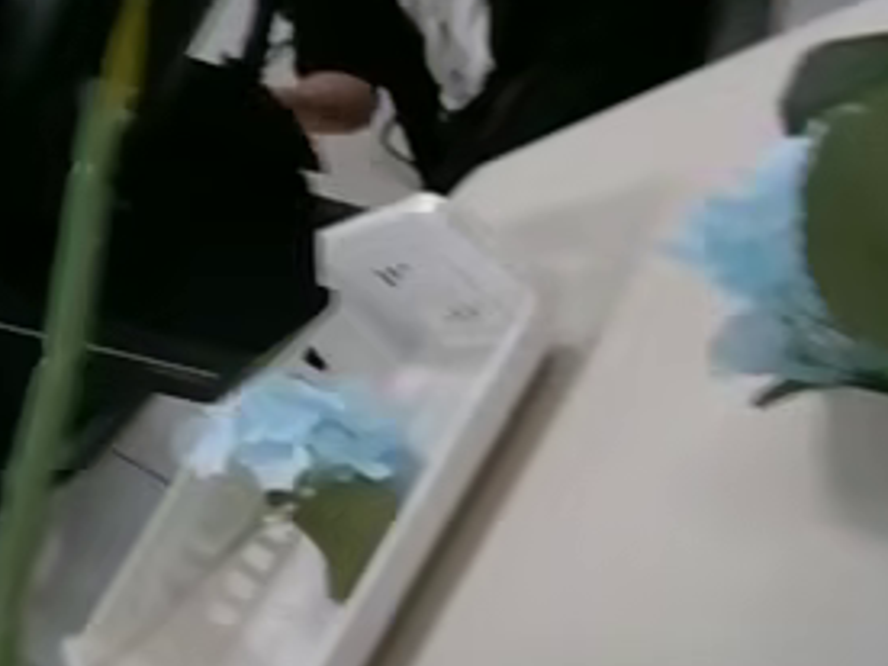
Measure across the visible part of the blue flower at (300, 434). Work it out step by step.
Physical size ≈ 6.8 cm
Endpoints: (300, 378), (300, 487)
Size in pixels = 487 − 378 = 109 px
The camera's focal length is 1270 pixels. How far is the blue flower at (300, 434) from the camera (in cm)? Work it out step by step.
Depth = focal length × physical size / size in pixels = 1270 × 6.8 / 109 = 79.2 cm
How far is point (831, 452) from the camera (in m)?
0.483
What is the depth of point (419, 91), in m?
1.807
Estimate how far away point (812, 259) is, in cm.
36.6
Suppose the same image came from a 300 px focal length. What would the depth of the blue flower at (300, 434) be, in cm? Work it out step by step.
Depth = focal length × physical size / size in pixels = 300 × 6.8 / 109 = 18.7 cm
